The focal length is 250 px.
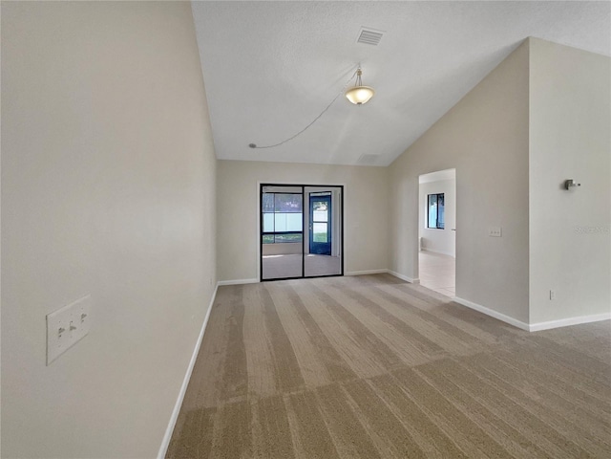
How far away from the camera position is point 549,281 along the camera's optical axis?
307 centimetres

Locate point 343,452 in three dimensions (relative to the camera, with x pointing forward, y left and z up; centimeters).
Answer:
(147, -22, -129)

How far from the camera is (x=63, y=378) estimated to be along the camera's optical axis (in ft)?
2.15

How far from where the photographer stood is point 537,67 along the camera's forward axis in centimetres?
295

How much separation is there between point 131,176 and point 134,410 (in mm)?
991

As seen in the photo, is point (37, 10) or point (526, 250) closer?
point (37, 10)

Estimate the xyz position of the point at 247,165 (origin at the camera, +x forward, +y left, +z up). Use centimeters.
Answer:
(527, 120, 132)

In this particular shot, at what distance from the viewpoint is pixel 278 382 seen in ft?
6.88

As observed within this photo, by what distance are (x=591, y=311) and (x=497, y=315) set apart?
1.16 m

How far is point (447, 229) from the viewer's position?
8.95 metres

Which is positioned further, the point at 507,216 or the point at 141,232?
the point at 507,216

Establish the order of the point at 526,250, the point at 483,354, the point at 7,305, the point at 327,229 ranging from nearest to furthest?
the point at 7,305, the point at 483,354, the point at 526,250, the point at 327,229

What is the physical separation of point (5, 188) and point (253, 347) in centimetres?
256

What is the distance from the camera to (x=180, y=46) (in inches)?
74.0

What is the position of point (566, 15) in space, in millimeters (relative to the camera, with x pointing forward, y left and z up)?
(2672, -2749, 2246)

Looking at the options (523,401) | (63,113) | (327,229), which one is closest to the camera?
(63,113)

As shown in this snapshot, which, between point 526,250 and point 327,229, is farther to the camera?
point 327,229

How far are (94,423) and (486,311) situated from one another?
420 centimetres

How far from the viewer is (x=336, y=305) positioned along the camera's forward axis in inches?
155

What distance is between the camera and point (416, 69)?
3.25m

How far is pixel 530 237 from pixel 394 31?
279 centimetres

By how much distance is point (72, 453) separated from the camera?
68cm

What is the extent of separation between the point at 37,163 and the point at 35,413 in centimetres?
55
